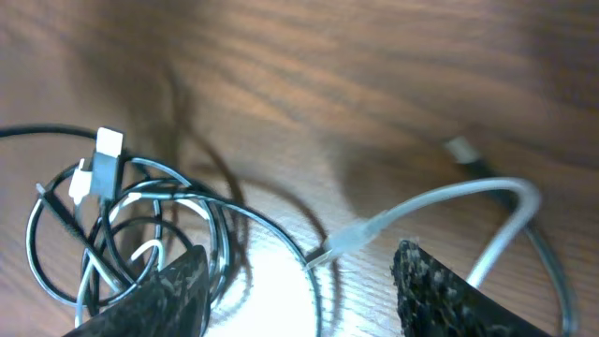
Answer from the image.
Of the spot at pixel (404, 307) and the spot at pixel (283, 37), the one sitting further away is the spot at pixel (283, 37).
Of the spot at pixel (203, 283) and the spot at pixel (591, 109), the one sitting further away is the spot at pixel (591, 109).
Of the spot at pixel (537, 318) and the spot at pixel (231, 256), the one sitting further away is the spot at pixel (231, 256).
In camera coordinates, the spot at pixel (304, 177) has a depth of 17.0 cm.
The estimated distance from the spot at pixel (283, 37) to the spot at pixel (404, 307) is 15.5 cm.
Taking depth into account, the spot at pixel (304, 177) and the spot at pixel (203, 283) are 9.5 cm apart.
